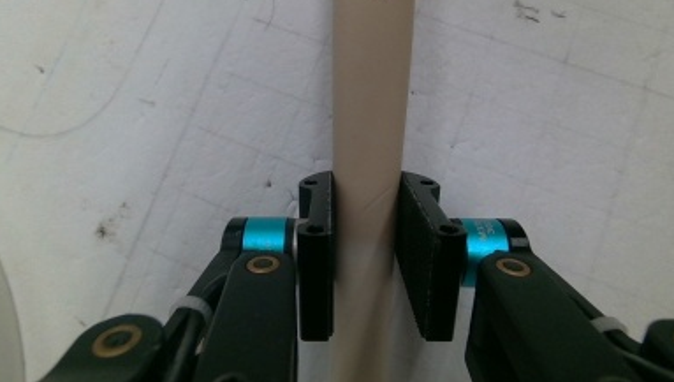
**The pale wooden handle seen at (370,108) or the white gridded mat seen at (574,108): which one is farther away from the camera?**
white gridded mat

**how far away is the white gridded mat seen at (574,108) from the pale wooden handle seen at (370,108)
I need it in cm. A rough figure will do. Number only.**
7

**How far away from the viewer does pixel (217,53) sit? I need it in cm. A rough figure will do. Number only.**
12

**How much distance separates the camera from pixel (335,118)? I need it in cm. A rough figure will do. Number only.**
9

**Give the 3D distance separating pixel (238,90) and pixel (437,268). I need it in cm. A rough figure will do. Number only.**
8

**How far from the camera would you say pixel (238,90) is? I need it in cm. A rough figure will do. Number only.**
12

